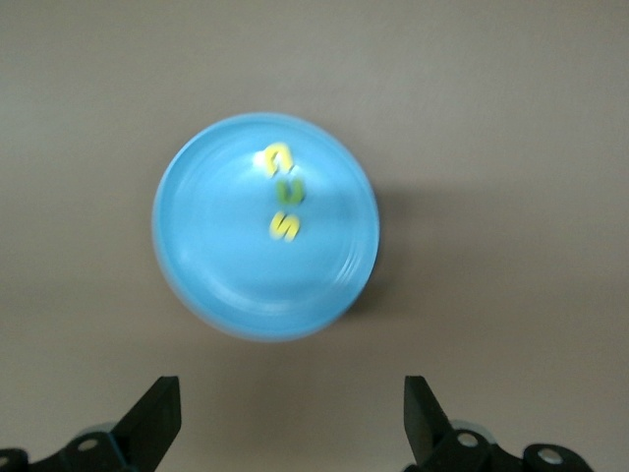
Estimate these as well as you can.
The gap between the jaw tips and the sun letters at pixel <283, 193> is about 8 inches.
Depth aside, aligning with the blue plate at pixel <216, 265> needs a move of 3 inches left and 1 inch up.
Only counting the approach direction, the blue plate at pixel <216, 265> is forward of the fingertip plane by 8 inches.
